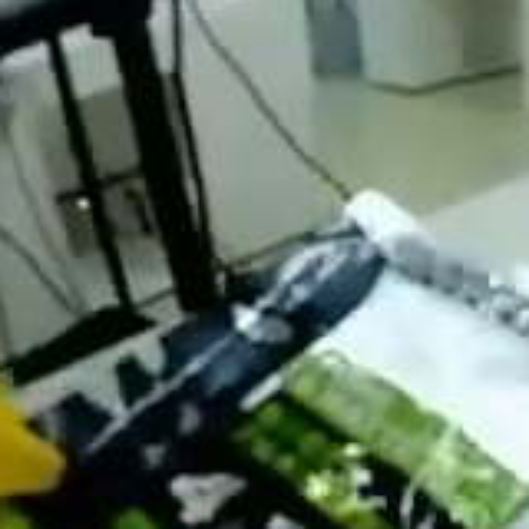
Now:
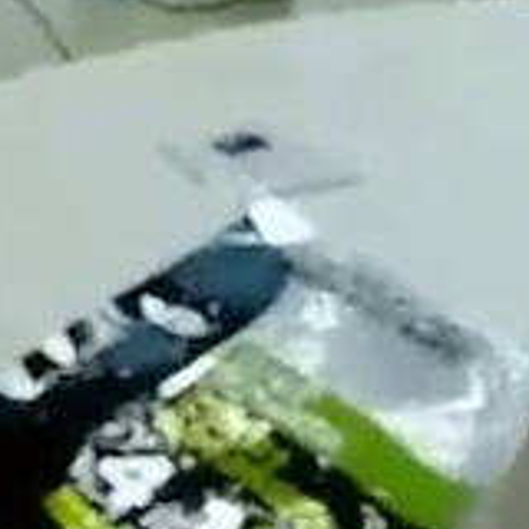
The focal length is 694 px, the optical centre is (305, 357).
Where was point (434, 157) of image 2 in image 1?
out of view
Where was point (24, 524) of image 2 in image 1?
moved
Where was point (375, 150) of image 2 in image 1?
out of view
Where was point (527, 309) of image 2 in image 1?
out of view
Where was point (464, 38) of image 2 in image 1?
out of view
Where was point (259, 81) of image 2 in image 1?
out of view
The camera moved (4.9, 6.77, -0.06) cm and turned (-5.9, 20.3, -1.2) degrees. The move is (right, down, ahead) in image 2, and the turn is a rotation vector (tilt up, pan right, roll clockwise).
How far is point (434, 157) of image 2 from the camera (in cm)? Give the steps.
Same point in image 1: out of view, so can't triangulate
Estimated depth: about 32.6 cm
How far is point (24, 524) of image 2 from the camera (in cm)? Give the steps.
Same point in image 1: it moved, so can't triangulate
Estimated depth: about 14.8 cm
